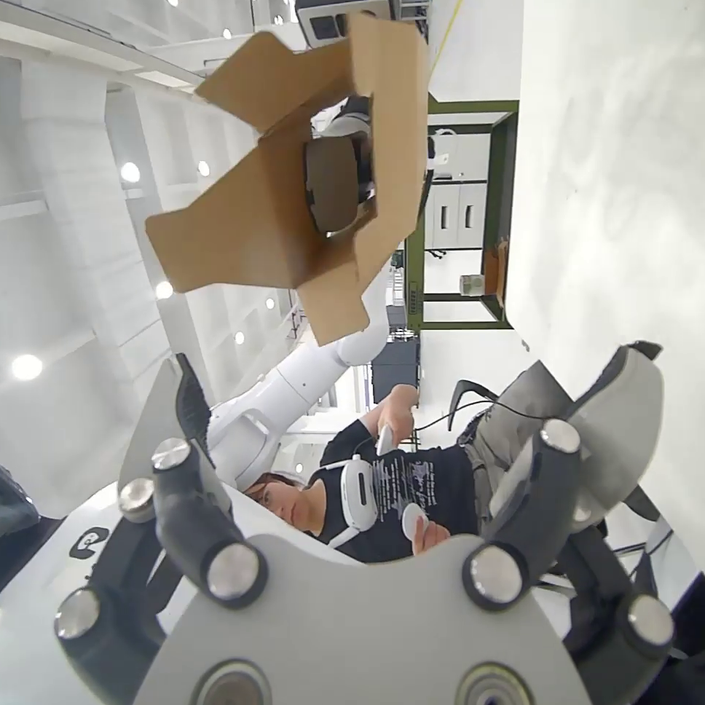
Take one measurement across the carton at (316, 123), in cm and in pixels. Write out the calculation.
Physical size: about 12.6 cm
Edge pixels: (258, 285), (357, 14)
Size in the image = sqrt((357 - 258)^2 + (285 - 14)^2) = 289 px
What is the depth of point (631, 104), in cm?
29.9
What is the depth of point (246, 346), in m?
5.644
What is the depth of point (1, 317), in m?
2.723
